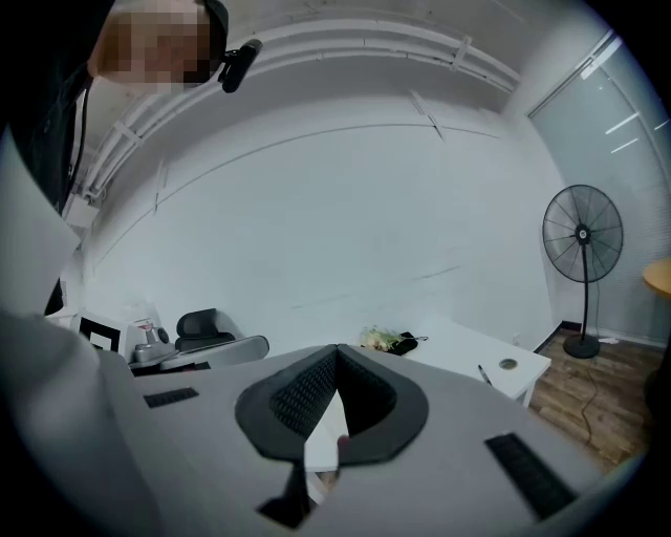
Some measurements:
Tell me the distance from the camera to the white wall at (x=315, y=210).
89.5 cm
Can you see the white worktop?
yes
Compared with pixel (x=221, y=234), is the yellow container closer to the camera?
not in this picture
